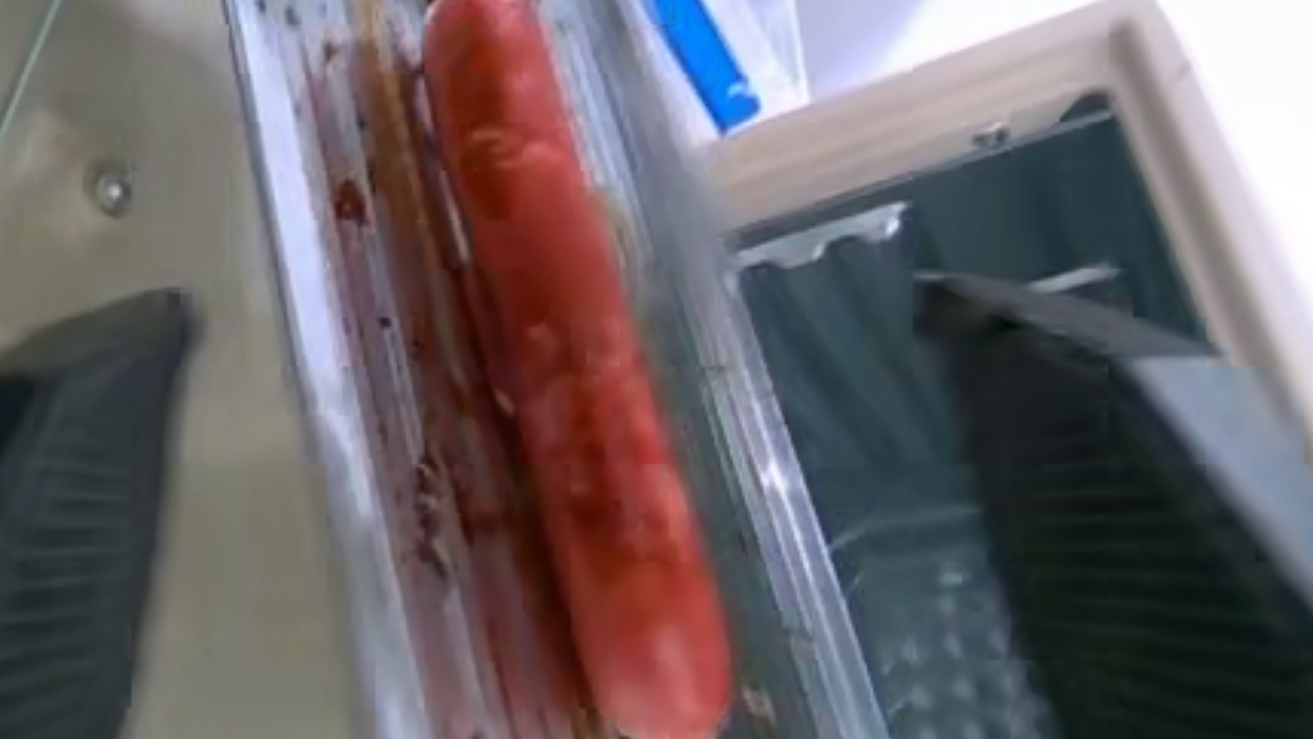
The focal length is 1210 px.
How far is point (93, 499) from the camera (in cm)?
7.8
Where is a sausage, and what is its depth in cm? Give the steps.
Pixel: (627, 548)
Endpoints: (507, 385), (640, 347)
Apparent span = sqrt((640 - 507)**2 + (385 - 347)**2) = 138 px
True span ~ 1.7 cm
Distance from the camera = focal length * true span / apparent span = 1210 * 1.7 / 138 = 14.9 cm
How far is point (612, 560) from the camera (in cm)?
13.9
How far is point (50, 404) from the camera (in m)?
0.074
